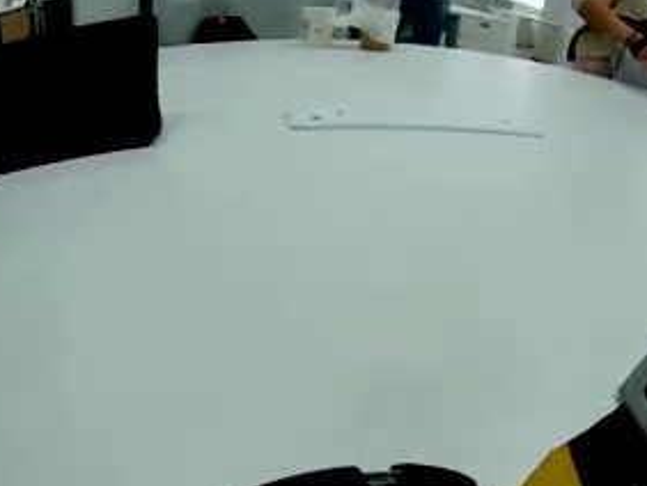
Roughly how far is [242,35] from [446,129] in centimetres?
73.1

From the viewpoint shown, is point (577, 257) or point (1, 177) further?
point (1, 177)

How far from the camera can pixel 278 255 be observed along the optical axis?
0.966 ft

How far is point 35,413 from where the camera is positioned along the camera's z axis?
0.182 m

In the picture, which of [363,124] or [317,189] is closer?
[317,189]

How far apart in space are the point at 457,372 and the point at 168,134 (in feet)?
1.258

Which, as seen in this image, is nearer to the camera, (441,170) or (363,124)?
(441,170)

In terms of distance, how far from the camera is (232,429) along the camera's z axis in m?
0.186

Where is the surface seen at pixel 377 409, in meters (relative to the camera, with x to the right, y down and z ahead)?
(0.023, 0.072, 0.201)

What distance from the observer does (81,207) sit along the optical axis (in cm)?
34.3

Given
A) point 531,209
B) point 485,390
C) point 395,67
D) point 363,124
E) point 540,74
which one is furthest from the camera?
point 540,74

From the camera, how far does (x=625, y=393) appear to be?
0.124 m

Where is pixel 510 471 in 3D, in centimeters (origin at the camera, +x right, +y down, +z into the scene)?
(7.7, 9.2, 17.2)

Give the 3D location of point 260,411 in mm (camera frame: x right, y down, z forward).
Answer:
(-28, 71, 196)

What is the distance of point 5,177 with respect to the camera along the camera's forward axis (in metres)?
0.399

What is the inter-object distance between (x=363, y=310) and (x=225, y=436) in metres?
0.104

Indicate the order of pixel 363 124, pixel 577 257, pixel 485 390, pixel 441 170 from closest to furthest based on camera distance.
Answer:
1. pixel 485 390
2. pixel 577 257
3. pixel 441 170
4. pixel 363 124

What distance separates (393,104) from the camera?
58.8 centimetres

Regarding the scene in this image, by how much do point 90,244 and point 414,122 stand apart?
370 millimetres

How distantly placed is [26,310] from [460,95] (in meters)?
0.622

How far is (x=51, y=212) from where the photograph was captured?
337 millimetres

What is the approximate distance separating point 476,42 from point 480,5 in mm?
1498

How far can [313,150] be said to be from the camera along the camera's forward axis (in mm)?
442
